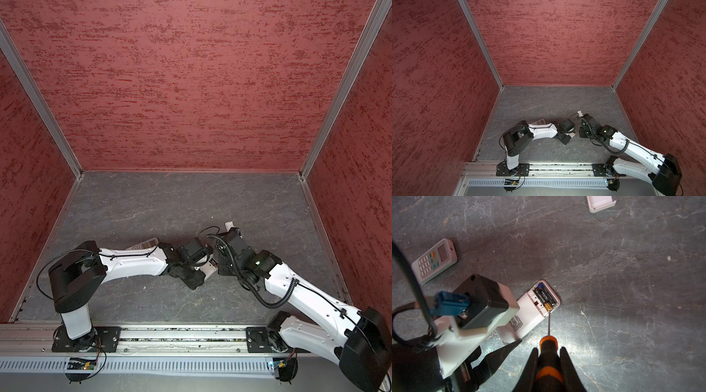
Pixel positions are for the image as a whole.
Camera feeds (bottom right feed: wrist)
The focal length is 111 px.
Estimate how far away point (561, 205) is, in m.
0.195
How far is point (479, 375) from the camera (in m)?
0.130
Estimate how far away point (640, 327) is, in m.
0.163
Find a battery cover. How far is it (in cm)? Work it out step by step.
Pixel: (600, 203)
Edge pixels: (587, 204), (614, 204)
Size in the image = 614 − 587 = 27 px
Actual size ≈ 4.0 cm
Depth = focal length × actual size ÷ size in the image = 111 × 4.0 ÷ 27 = 16.4 cm
